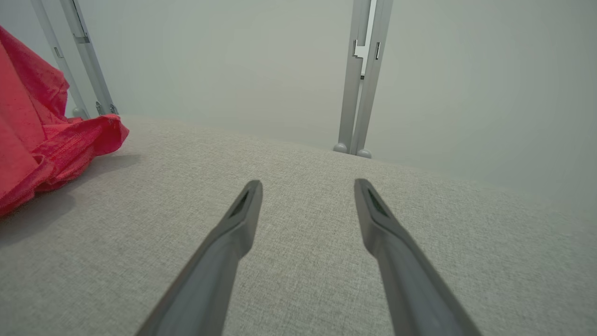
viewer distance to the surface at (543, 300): 0.157 metres
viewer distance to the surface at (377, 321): 0.145 metres
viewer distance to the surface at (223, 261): 0.072 metres
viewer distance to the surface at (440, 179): 0.299 metres
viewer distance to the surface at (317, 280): 0.168 metres
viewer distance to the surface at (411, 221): 0.222 metres
